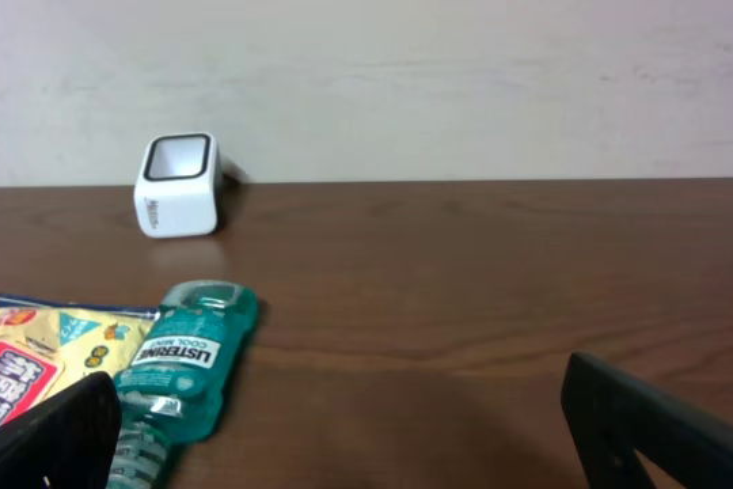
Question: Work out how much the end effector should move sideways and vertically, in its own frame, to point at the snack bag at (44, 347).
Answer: It's 0.198 metres left and 0.120 metres down.

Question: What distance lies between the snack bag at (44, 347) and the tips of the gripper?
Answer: Around 0.288 metres, I'd say.

